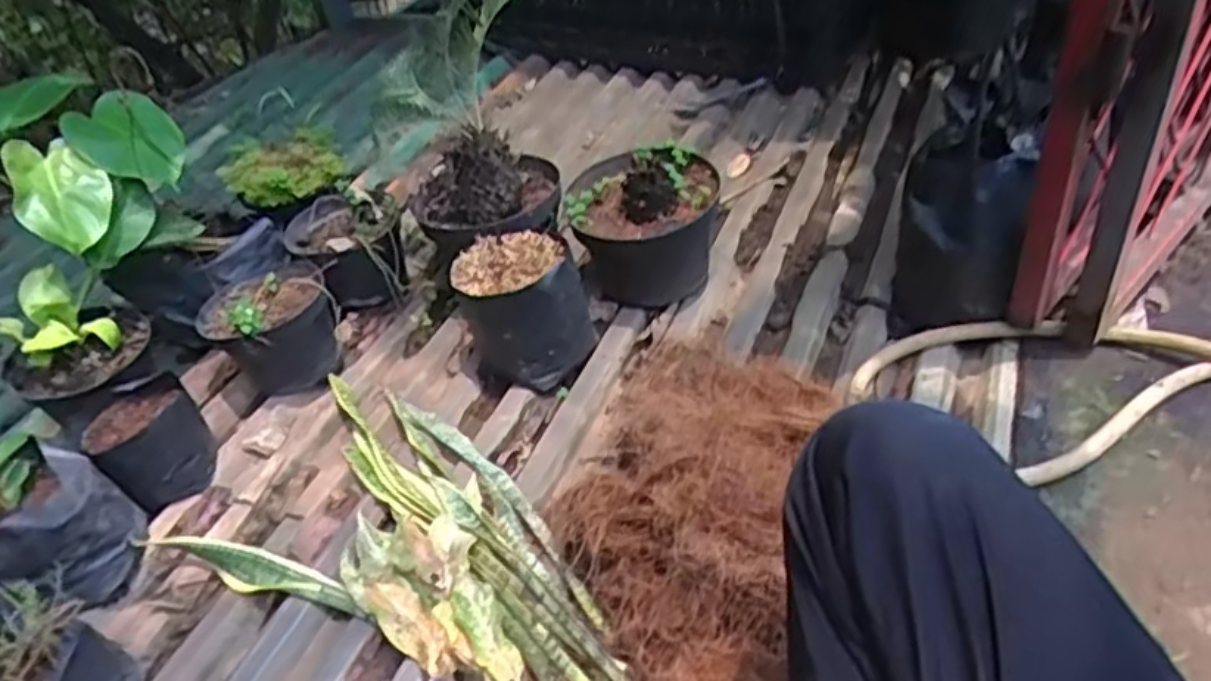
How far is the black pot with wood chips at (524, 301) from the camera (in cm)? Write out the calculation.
Edge pixels: (493, 235), (547, 392)
True size: about 22.0 cm
Size in pixels = sqrt((547 - 493)^2 + (392 - 235)^2) = 166 px
Focal length: about 850 px
Distance = focal length * true size / size in pixels = 850 * 22.0 / 166 = 112.7 cm
